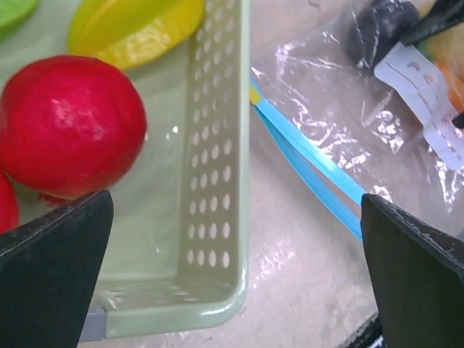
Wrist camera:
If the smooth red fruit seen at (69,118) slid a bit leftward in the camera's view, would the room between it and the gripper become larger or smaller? Larger
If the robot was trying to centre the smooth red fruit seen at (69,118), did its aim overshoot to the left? No
